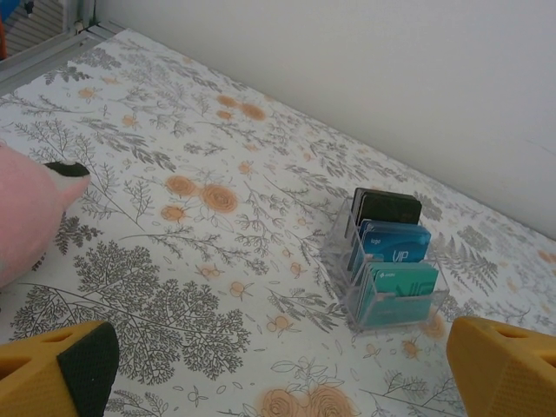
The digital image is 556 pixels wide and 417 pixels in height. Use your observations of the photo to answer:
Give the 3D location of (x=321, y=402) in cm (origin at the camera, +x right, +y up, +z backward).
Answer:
(3.6, -14.8, -26.0)

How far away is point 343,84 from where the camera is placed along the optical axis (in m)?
0.598

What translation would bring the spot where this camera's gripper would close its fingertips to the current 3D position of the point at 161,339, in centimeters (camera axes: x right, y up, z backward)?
(-8.2, -5.8, -14.8)

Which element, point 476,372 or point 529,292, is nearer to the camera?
point 476,372

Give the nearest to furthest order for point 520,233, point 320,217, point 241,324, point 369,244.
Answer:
point 241,324, point 369,244, point 320,217, point 520,233

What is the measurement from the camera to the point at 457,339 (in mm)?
89

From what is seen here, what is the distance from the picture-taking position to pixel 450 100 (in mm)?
590

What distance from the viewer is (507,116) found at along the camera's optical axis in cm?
59.6

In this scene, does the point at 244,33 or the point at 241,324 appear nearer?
the point at 241,324

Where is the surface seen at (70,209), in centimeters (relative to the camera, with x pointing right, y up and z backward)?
(-16.7, -0.1, -27.8)

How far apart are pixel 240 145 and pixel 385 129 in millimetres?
330

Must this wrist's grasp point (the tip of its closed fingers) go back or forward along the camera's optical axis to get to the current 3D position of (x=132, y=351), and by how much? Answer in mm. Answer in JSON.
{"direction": "forward", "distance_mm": 135}

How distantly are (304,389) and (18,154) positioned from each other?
252 millimetres

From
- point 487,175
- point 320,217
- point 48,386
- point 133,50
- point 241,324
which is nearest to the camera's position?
point 48,386

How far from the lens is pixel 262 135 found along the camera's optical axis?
0.479 m

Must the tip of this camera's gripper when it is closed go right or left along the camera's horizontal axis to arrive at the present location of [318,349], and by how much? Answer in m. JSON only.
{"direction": "right", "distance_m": 0.035}

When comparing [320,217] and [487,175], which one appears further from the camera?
[487,175]

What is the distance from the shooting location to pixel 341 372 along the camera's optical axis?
0.284 meters

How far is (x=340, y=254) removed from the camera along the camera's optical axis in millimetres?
338

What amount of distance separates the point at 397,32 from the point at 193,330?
0.526 m

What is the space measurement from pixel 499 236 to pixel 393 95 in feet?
1.006

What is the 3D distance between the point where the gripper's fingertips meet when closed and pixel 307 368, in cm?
20.4

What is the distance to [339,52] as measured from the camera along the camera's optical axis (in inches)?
22.19

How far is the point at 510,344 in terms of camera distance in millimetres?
72

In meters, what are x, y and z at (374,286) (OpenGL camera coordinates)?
(0.089, -0.069, -0.303)

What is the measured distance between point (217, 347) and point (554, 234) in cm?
82.5

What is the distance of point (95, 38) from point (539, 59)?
2.213ft
